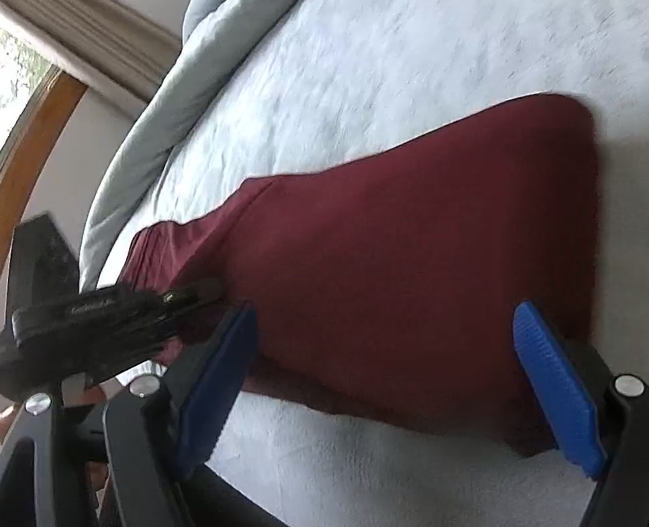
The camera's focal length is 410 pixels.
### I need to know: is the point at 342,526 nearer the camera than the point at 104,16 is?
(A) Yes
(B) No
(A) Yes

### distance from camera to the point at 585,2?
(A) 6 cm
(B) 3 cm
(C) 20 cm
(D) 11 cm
(C) 20 cm

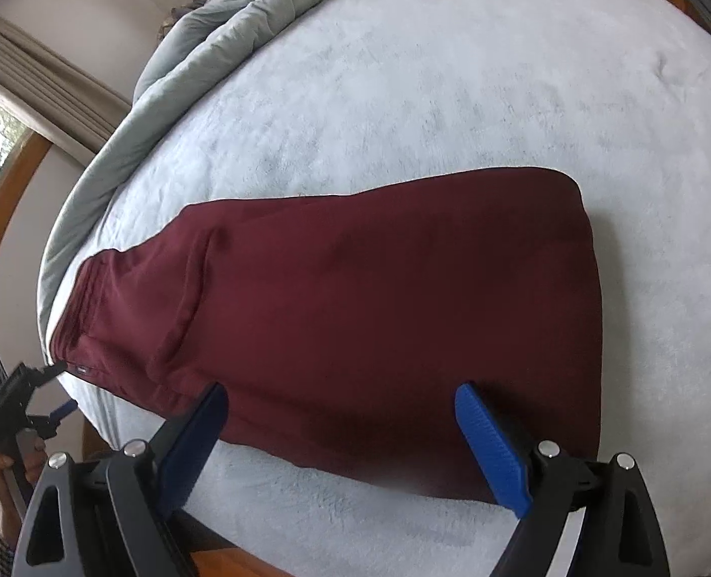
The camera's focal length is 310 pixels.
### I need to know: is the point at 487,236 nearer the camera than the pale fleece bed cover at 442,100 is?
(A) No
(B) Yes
(B) Yes

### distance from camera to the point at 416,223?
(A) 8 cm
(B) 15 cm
(B) 15 cm

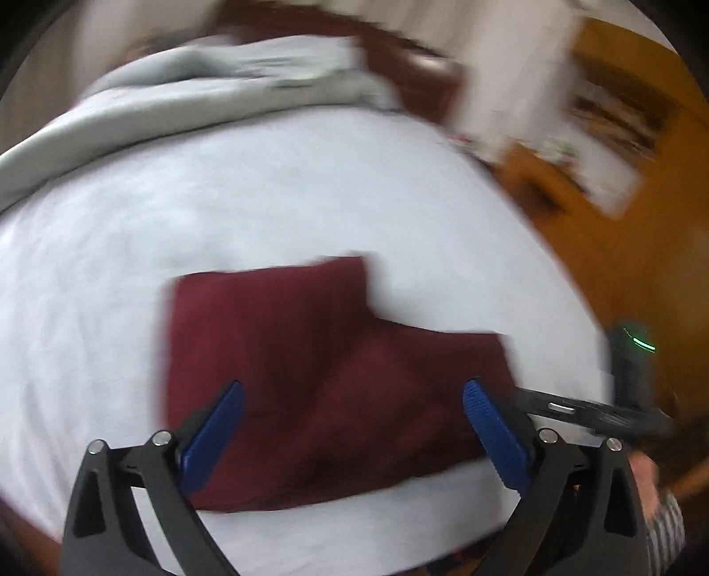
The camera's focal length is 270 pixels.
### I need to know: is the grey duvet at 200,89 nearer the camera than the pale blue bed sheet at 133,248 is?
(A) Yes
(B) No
(B) No

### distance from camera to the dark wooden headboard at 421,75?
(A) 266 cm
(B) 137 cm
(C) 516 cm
(B) 137 cm

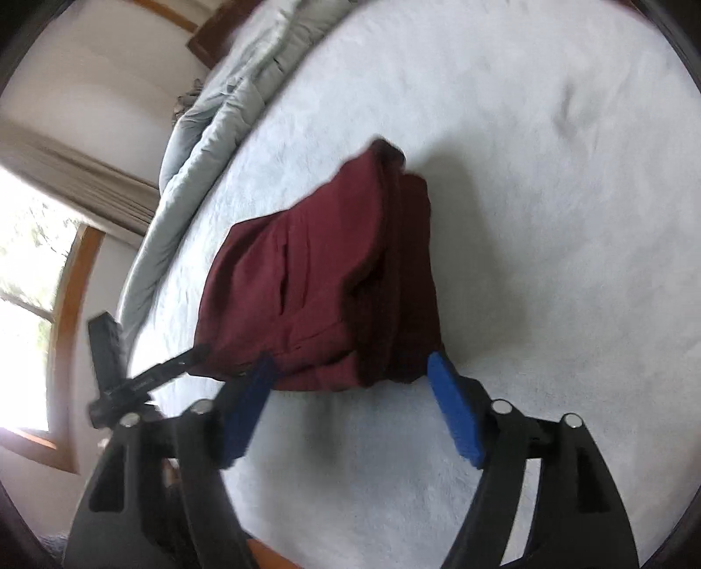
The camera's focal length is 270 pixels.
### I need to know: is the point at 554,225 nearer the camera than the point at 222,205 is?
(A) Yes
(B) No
(A) Yes

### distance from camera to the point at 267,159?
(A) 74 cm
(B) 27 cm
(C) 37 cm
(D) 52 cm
(D) 52 cm

